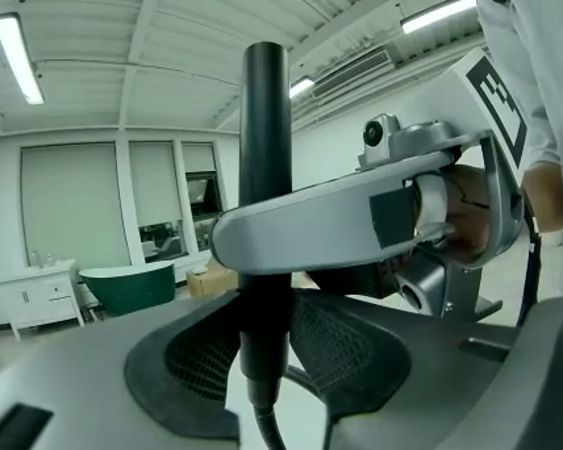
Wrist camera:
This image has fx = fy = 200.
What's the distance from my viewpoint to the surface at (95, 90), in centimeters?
149.6 centimeters
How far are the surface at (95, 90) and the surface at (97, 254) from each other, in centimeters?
237.5 centimeters
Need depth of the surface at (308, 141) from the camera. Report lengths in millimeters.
4097 millimeters
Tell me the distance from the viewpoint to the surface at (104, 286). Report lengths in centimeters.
186.9 centimeters
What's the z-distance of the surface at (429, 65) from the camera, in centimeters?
194.0 centimeters
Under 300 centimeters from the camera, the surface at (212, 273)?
Yes
